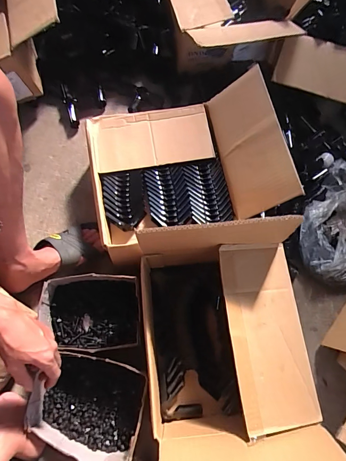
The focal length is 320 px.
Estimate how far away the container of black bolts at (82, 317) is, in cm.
66.6
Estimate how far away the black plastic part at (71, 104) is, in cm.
85.6
